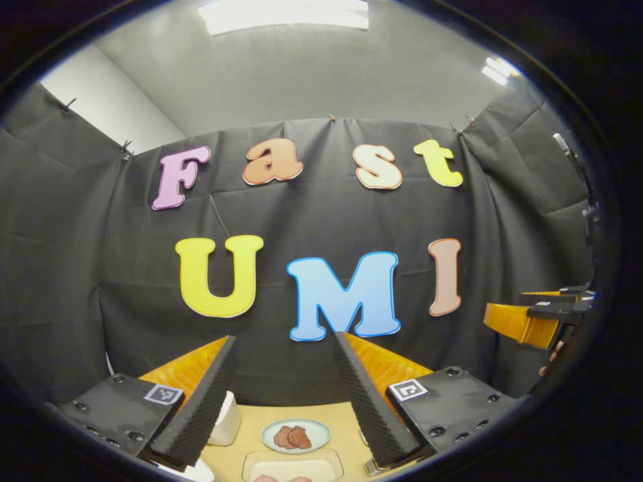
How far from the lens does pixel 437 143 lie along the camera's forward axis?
0.864 metres

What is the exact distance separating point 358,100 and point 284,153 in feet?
5.361

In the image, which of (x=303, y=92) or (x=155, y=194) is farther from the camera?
(x=303, y=92)

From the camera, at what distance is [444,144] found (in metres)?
0.877

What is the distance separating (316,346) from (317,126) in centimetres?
104.5

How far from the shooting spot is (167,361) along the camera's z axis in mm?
554

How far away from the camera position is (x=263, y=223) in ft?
2.435

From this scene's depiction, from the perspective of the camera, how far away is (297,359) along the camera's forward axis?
2.079ft

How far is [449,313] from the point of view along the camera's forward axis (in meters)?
0.631

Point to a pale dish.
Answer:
(292, 464)

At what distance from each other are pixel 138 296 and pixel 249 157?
83.0 centimetres

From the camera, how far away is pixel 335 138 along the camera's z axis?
858mm

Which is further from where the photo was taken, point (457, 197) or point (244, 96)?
point (244, 96)

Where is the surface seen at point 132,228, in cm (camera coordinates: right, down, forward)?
(-83.9, -7.1, 68.1)

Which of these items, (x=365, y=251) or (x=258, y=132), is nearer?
(x=365, y=251)

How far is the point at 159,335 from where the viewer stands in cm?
57.8

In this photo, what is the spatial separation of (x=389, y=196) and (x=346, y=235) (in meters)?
0.246

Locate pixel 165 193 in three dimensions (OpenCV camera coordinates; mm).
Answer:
(-693, -257, 754)
